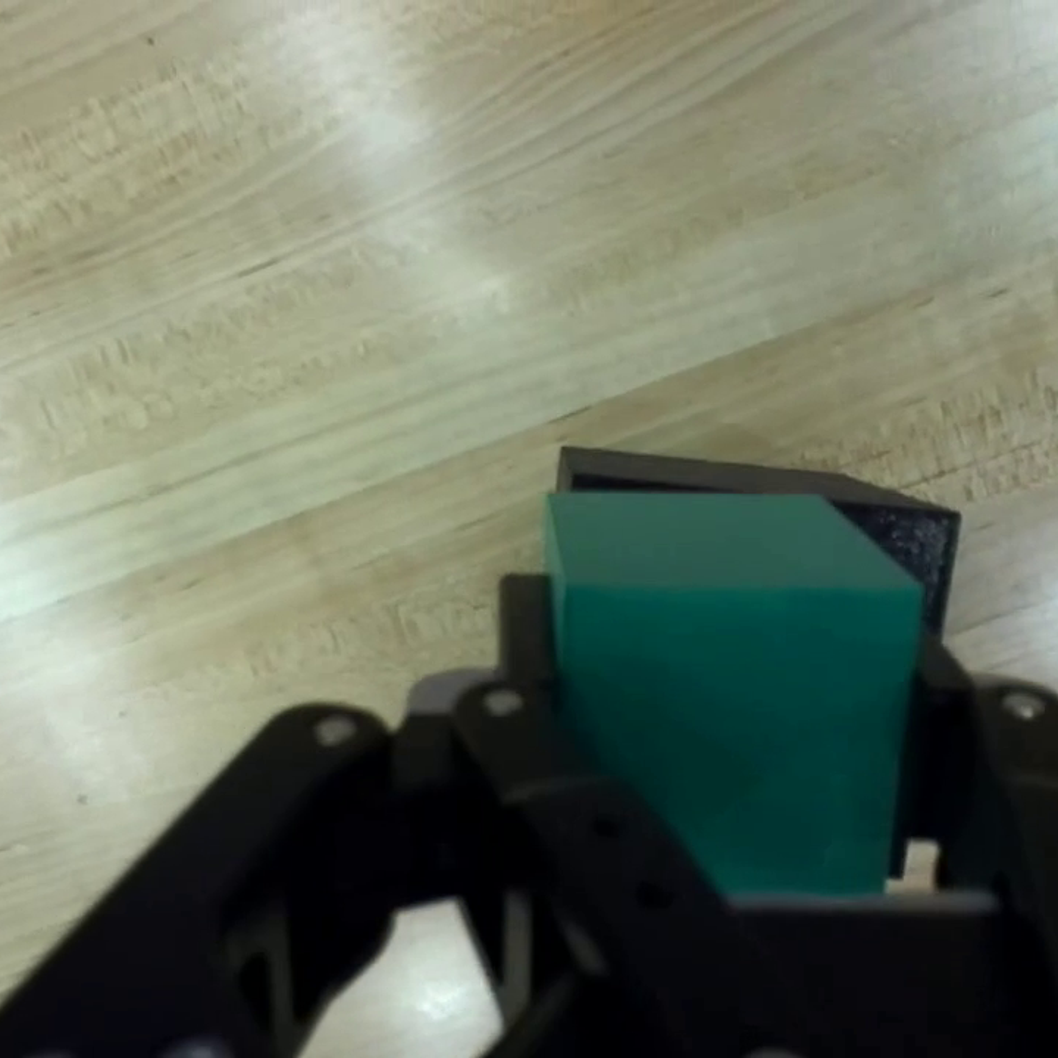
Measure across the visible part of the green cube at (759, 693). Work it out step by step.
Actual size ≈ 4.4 cm
Endpoints: (564, 691), (910, 696)
Size in pixels = √((910 - 564)² + (696 - 691)²) = 346 px
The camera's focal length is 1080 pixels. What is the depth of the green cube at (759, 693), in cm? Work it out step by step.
Distance = focal length × actual size / size in pixels = 1080 × 4.4 / 346 = 13.7 cm
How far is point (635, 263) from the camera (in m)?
0.24
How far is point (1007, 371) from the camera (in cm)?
24.3
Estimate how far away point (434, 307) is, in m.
0.25
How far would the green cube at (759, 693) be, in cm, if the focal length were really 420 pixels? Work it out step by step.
Distance = focal length × actual size / size in pixels = 420 × 4.4 / 346 = 5.3 cm
